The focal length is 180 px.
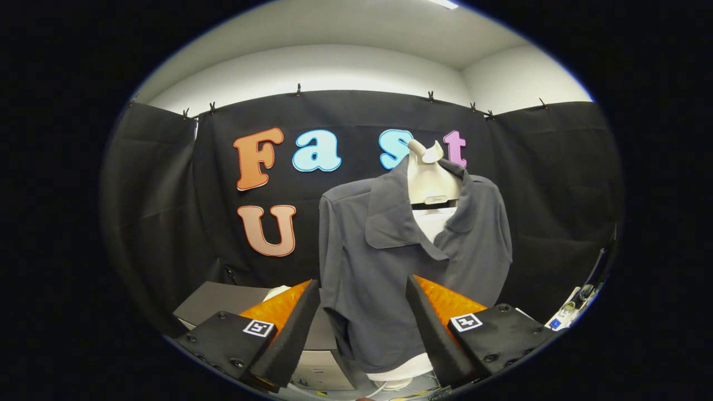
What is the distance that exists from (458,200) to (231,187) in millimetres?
984

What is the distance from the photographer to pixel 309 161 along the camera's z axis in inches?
32.77

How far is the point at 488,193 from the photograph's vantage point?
32.9 centimetres

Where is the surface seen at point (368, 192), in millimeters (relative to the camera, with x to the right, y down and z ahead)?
(12, -21, 316)

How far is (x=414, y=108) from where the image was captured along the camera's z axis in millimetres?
872

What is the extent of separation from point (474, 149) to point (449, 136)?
0.218m

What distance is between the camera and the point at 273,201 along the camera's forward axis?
0.829m

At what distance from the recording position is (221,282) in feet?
2.256

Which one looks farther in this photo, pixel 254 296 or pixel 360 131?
pixel 360 131

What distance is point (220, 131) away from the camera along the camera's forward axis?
0.666 metres

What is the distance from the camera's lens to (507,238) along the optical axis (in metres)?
0.325

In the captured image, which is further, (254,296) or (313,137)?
(313,137)

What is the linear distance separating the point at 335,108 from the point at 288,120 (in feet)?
0.838

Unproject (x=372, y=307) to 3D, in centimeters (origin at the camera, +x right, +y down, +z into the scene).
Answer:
(2.1, 22.9, 28.5)

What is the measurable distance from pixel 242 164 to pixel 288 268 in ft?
2.273

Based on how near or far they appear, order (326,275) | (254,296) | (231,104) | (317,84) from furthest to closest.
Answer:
(317,84) > (231,104) > (254,296) > (326,275)

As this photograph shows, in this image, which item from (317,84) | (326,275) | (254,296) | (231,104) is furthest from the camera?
(317,84)

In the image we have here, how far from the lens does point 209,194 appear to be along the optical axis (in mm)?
686

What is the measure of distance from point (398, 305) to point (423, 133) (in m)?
0.940

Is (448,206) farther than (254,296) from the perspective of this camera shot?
No

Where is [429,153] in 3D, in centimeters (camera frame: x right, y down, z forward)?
(13.7, -11.4, 33.0)

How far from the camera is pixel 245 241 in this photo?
2.751 ft

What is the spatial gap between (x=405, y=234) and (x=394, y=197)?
0.245ft
